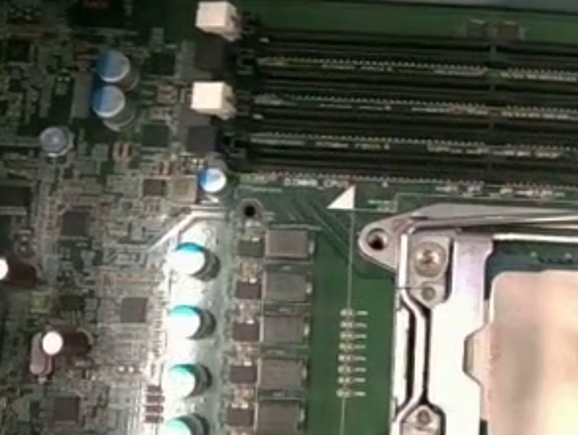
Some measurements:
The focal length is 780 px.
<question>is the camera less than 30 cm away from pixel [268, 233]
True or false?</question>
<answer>True</answer>
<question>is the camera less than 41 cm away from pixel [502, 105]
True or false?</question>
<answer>True</answer>
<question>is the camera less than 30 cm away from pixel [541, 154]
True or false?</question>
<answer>True</answer>
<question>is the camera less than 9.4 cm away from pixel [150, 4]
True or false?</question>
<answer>False</answer>
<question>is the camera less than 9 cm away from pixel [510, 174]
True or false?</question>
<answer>False</answer>
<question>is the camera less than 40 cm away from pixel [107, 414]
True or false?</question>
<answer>True</answer>
